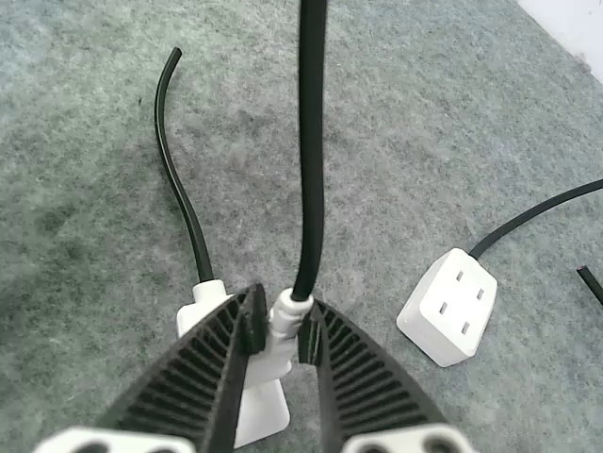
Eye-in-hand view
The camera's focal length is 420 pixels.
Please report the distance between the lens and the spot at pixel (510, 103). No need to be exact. About 13 in from the camera.
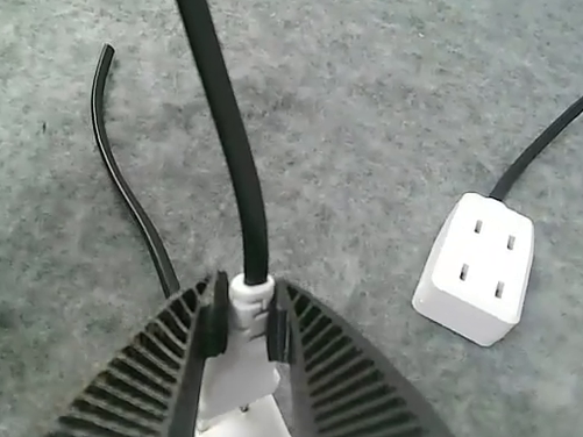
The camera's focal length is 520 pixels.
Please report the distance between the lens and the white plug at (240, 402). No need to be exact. About 5 in from the camera.
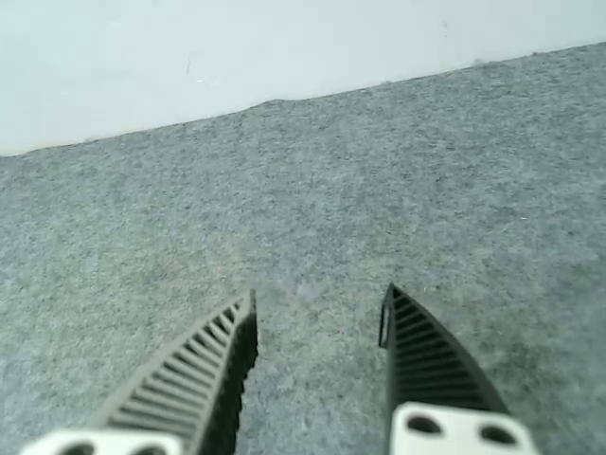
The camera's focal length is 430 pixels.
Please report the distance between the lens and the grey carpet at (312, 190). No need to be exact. About 12 in from the camera.
